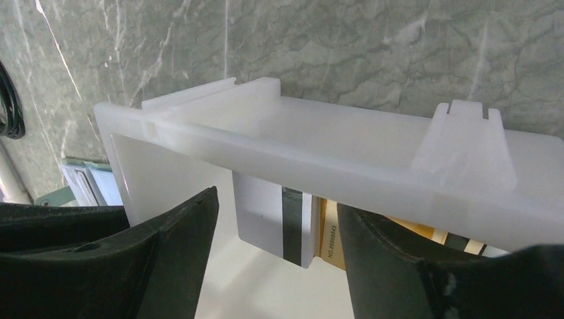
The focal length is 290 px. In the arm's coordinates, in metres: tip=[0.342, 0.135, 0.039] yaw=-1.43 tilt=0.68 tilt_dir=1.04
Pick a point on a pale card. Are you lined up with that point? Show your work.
Pale card: at (266, 219)
Where the gripper would land, going straight down: (278, 192)
Error right in the image: about -0.009 m
Error up in the image: about -0.021 m
Image right, in the arm's axes = (cos(yaw), sin(yaw)) = (cos(-1.43), sin(-1.43)) = (0.140, -0.990)
Image up, in the arm's axes = (-sin(yaw), cos(yaw)) = (0.990, 0.140)
Move = error right * image right + error up * image up = -0.009 * (0.140, -0.990) + (-0.021) * (0.990, 0.140) = (-0.022, 0.006) m
Goal = tip + move = (0.342, 0.135) + (-0.022, 0.006) = (0.320, 0.141) m
Length of the move = sqrt((-0.022)^2 + 0.006^2) = 0.023 m
Lined up (within 0.02 m)? 0.023 >= 0.02, so no
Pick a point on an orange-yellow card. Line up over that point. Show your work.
Orange-yellow card: at (327, 230)
Where the gripper would land, going straight down: (278, 192)
Error right in the image: about 0.024 m
Error up in the image: about -0.023 m
Image right, in the arm's axes = (cos(yaw), sin(yaw)) = (cos(-1.43), sin(-1.43)) = (0.140, -0.990)
Image up, in the arm's axes = (-sin(yaw), cos(yaw)) = (0.990, 0.140)
Move = error right * image right + error up * image up = 0.024 * (0.140, -0.990) + (-0.023) * (0.990, 0.140) = (-0.019, -0.027) m
Goal = tip + move = (0.342, 0.135) + (-0.019, -0.027) = (0.323, 0.108) m
Length of the move = sqrt((-0.019)^2 + (-0.027)^2) = 0.033 m
Already lined up (within 0.02 m)? 0.033 >= 0.02, so no
